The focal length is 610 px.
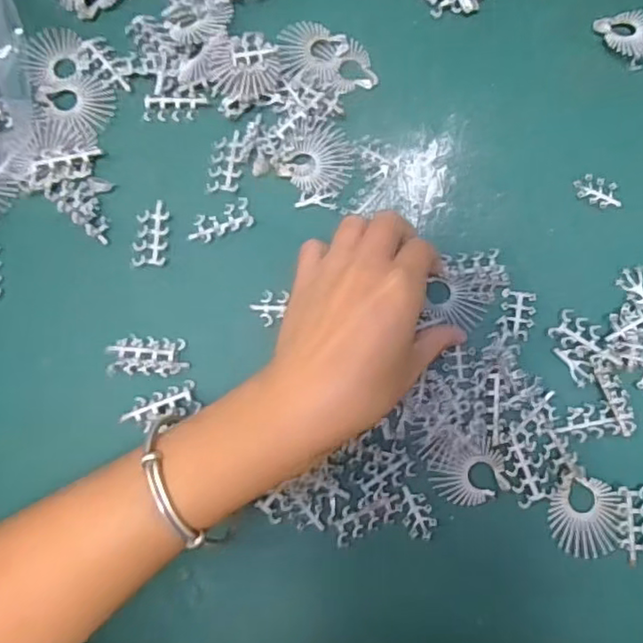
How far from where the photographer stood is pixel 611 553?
0.31 metres

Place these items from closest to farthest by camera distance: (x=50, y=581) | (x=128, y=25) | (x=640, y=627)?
(x=50, y=581)
(x=640, y=627)
(x=128, y=25)

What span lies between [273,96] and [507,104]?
0.14 m

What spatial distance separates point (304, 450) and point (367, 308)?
0.07 meters

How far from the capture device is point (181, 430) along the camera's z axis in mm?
281

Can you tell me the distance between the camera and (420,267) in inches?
11.46

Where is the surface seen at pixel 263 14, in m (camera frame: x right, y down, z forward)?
(-0.035, -0.191, 0.390)

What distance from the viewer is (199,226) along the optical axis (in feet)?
1.22

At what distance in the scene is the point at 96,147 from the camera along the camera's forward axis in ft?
1.27

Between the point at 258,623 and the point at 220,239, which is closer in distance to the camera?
the point at 258,623

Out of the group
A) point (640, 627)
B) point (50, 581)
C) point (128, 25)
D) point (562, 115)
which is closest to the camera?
point (50, 581)

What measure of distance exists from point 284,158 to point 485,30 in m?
0.15

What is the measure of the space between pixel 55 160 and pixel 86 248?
5.3 cm

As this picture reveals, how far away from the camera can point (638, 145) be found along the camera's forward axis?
1.159ft

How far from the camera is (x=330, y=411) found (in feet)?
0.88

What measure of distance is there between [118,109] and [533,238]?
26.3 cm

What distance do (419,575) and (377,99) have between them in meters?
0.28

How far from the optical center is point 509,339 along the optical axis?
335 mm

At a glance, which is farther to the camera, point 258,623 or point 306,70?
point 306,70

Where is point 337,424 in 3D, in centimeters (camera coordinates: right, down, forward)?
(0.8, 4.5, 27.0)

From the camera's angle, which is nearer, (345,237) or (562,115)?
(345,237)

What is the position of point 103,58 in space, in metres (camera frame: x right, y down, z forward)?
(-0.132, -0.162, 0.398)

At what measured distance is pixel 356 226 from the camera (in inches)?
12.62
